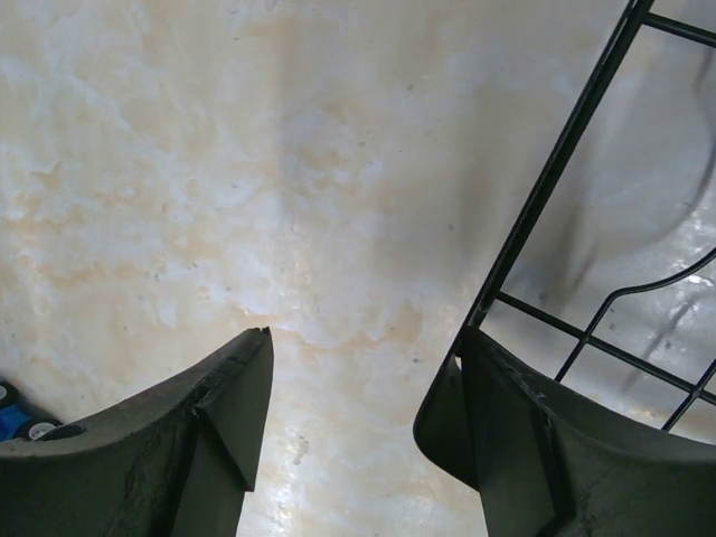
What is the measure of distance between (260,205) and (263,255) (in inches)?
0.92

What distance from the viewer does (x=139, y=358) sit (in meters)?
0.28

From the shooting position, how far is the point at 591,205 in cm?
16.4

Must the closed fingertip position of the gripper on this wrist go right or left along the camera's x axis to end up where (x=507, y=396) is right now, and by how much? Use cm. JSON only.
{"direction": "right", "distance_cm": 2.9}

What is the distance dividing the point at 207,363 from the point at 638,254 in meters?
0.14

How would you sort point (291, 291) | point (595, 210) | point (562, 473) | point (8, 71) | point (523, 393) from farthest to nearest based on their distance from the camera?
point (8, 71) > point (291, 291) > point (595, 210) > point (523, 393) > point (562, 473)

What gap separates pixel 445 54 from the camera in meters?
0.17

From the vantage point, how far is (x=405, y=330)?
0.679 feet

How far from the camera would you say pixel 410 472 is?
226 millimetres

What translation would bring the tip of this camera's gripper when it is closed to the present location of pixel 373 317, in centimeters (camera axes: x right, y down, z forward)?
(0.5, 0.0, 6.3)

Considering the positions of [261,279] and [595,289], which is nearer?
[595,289]

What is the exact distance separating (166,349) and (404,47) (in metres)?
0.20

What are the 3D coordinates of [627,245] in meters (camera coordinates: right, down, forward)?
(0.093, -0.008, 0.163)

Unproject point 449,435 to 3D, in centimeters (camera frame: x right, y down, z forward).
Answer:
(2.7, 4.9, 14.2)

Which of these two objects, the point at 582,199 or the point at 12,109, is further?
the point at 12,109

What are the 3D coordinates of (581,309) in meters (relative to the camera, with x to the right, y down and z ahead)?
(0.082, 0.015, 0.175)

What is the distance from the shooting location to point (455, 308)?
0.20m

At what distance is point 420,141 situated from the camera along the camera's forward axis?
0.600 ft

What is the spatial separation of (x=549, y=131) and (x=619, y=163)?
25 mm

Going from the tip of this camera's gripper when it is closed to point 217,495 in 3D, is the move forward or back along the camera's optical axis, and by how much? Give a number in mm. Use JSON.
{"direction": "back", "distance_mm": 51}

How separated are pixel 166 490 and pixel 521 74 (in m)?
0.16

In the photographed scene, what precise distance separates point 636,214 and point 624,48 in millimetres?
53

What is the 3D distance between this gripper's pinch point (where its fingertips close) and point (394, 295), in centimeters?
5.8

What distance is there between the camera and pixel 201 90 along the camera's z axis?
0.22 metres

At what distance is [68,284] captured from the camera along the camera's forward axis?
0.951ft

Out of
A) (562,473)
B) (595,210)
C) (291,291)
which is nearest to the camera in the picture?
(562,473)
